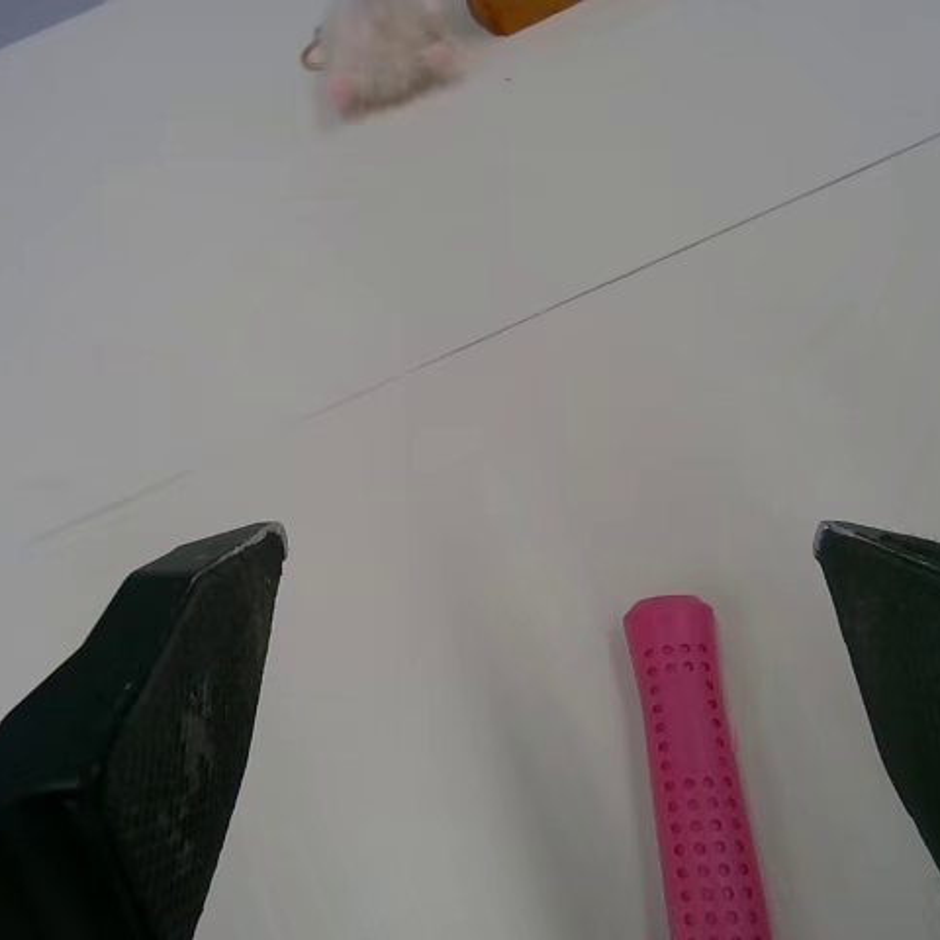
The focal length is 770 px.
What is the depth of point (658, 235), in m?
0.30
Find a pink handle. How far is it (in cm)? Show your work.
Location: (711, 882)
Endpoints: (650, 778), (735, 764)
Apparent size = sqrt((735 - 650)^2 + (778 - 764)^2) = 86 px
True size: about 2.1 cm
Depth = focal length * true size / apparent size = 770 * 2.1 / 86 = 18.8 cm
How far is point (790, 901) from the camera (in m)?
0.18
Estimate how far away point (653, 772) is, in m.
0.19
